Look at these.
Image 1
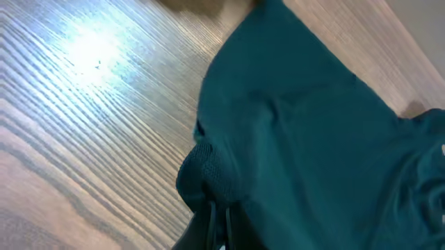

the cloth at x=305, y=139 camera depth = 35.9 centimeters
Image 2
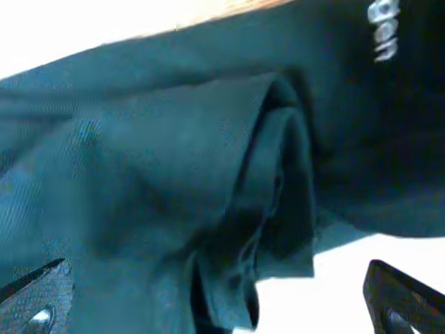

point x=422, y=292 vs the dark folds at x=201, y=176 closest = Point x=422, y=292
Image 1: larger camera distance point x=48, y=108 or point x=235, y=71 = Point x=235, y=71
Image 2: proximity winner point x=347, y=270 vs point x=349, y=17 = Point x=349, y=17
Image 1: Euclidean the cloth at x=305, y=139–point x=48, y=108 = 34.4 centimeters
